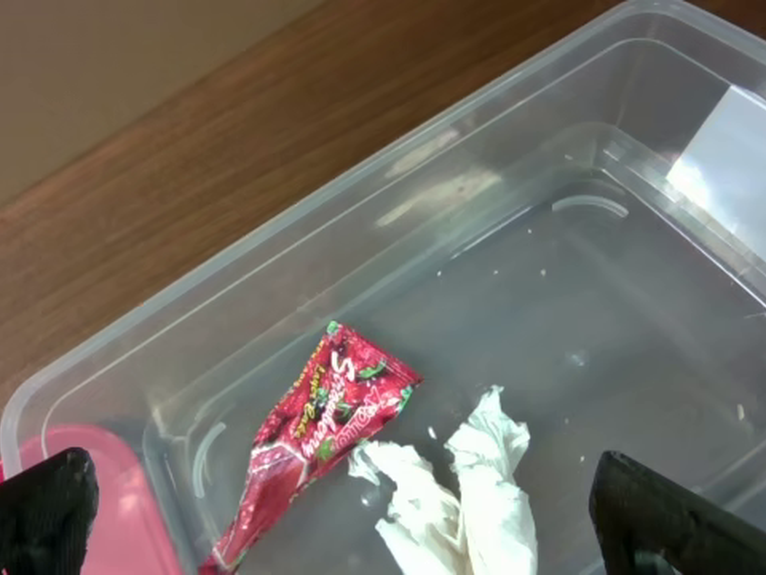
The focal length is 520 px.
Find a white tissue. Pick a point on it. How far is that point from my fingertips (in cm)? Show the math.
Where the fingertips would meet: at (342, 476), depth ≈ 9.5 cm
White tissue: at (420, 529), depth ≈ 21.4 cm
Ahead = object depth − fingertip depth = 21.4 − 9.5 = 11.9 cm
Right of the fingertips ≈ 3.2 cm
Down from the fingertips ≈ 6.6 cm
Total distance = √(ahead² + right² + down²) = √(11.9² + 3.2² + 6.6²) = 14.0 cm
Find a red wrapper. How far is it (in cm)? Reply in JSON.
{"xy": [350, 392], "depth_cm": 25.2}
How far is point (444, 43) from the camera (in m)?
0.366
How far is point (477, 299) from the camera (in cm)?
27.1
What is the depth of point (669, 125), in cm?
23.7
